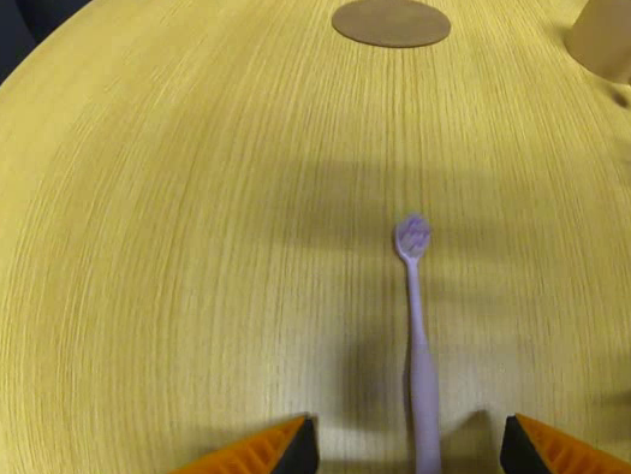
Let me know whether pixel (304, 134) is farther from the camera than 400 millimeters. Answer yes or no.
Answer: No.
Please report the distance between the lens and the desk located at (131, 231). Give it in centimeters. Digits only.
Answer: 17.4
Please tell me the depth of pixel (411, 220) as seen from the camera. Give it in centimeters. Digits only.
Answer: 16.3
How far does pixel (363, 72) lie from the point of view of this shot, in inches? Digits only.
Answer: 8.3
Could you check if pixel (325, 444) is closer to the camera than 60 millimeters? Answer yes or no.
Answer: No.
